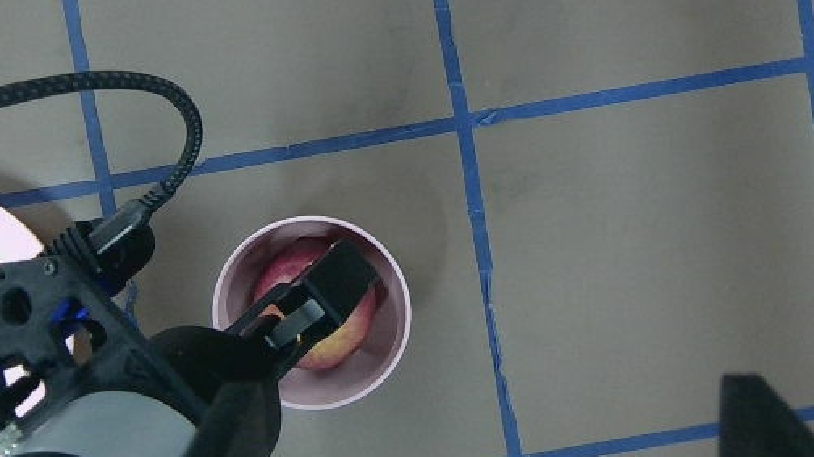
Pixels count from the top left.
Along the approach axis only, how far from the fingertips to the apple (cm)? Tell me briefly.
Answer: Estimated 31.3 centimeters.
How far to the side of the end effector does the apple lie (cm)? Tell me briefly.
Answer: 9.8 centimeters to the left.
